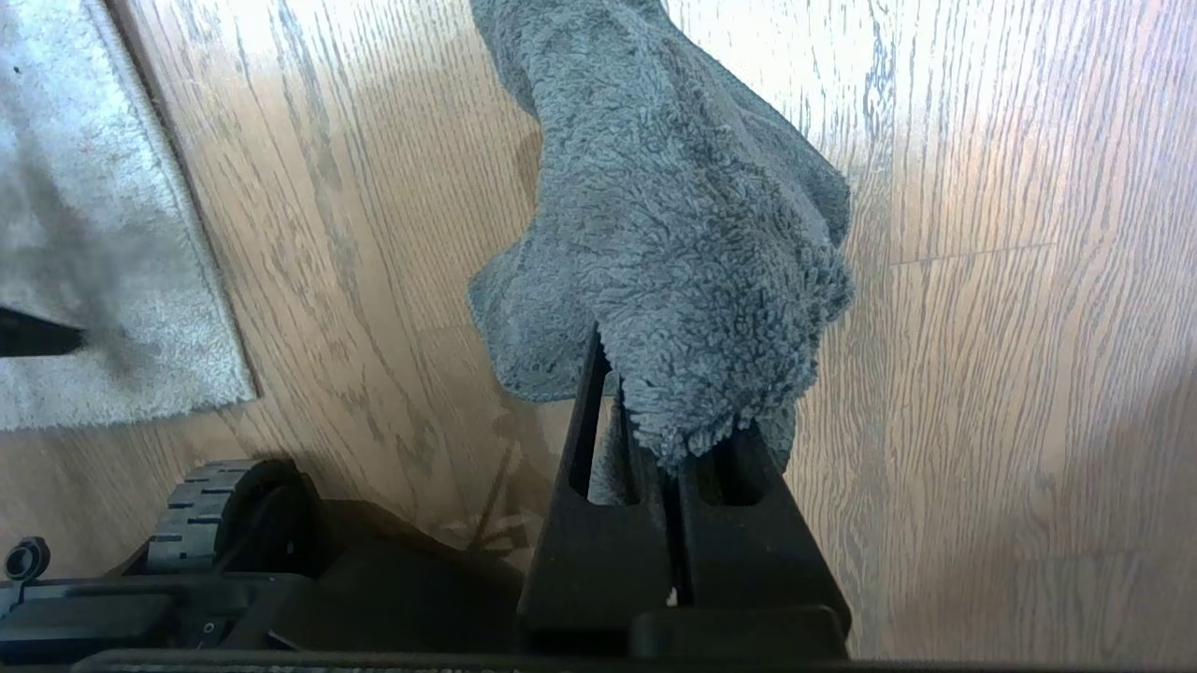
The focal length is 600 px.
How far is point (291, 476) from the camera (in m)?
0.52
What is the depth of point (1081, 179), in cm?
44.1
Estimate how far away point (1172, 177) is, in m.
0.44
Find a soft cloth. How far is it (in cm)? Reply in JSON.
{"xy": [106, 260], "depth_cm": 44.9}
